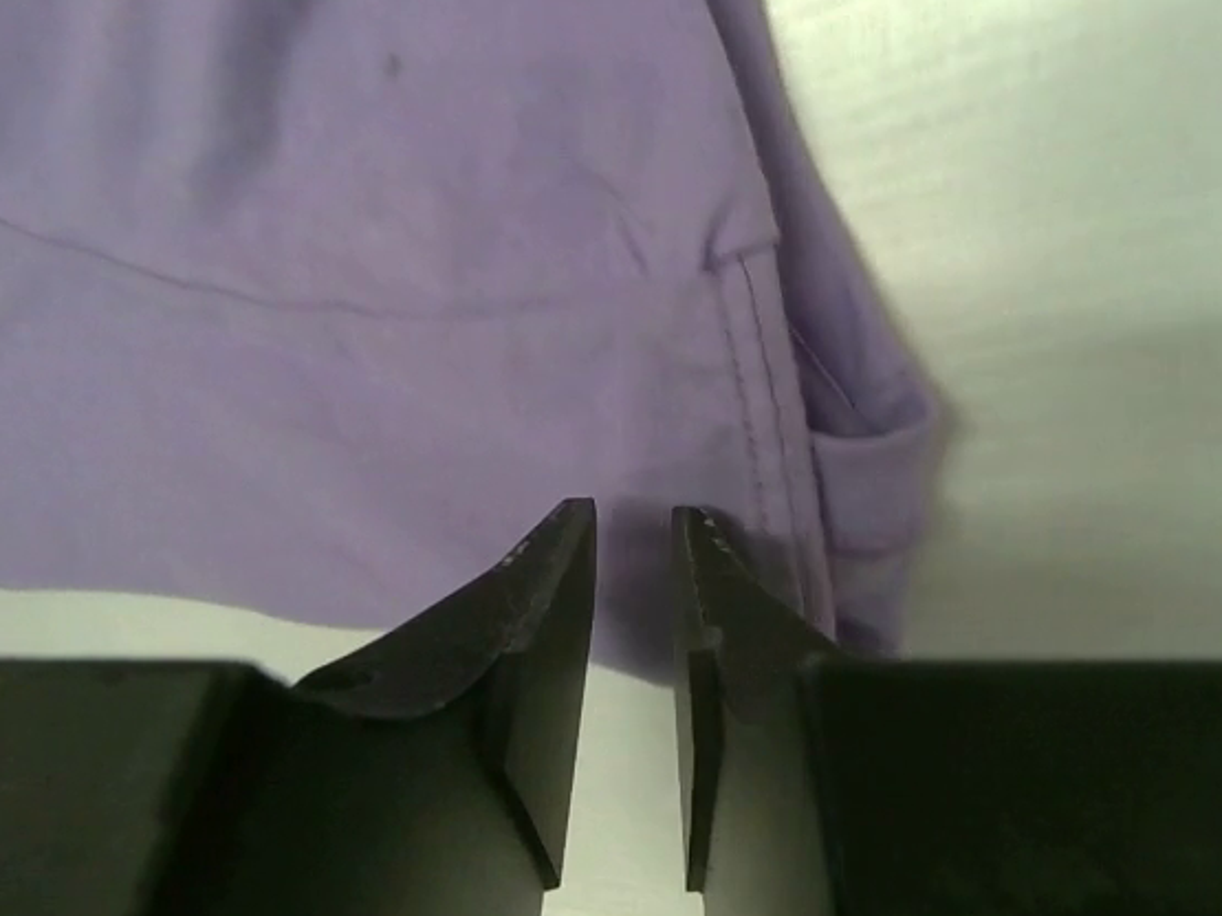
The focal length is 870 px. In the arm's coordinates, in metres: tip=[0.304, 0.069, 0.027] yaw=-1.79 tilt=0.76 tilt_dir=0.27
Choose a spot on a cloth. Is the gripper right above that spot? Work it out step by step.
Cloth: at (397, 221)
Where the gripper would land: (664, 505)
Offset right in the image ≈ -0.061 m
Offset up in the image ≈ 0.051 m
Image right, in the arm's axes = (cos(yaw), sin(yaw)) = (cos(-1.79), sin(-1.79)) = (-0.217, -0.976)
Image up, in the arm's axes = (-sin(yaw), cos(yaw)) = (0.976, -0.217)
Move = offset right * image right + offset up * image up = -0.061 * (-0.217, -0.976) + 0.051 * (0.976, -0.217) = (0.063, 0.048) m
Target = tip + move = (0.304, 0.069) + (0.063, 0.048) = (0.367, 0.117) m
Length of the move = sqrt(0.063^2 + 0.048^2) = 0.079 m
Lined up (within 0.02 m)? 0.079 >= 0.02, so no
